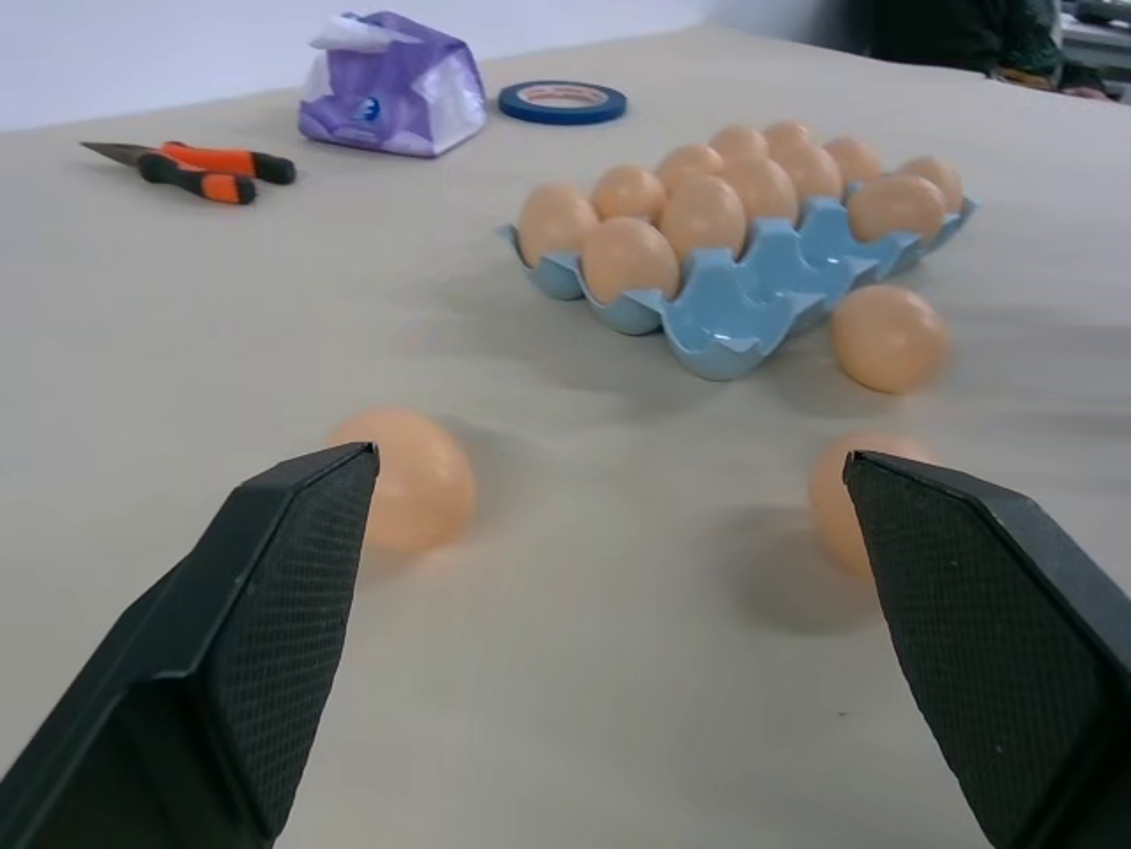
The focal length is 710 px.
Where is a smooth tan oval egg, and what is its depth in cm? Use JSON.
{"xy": [626, 255], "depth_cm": 27.6}
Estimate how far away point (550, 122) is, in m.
0.580
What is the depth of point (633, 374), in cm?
28.3
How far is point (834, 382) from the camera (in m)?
0.279
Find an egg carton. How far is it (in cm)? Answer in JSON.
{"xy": [736, 308], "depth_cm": 28.1}
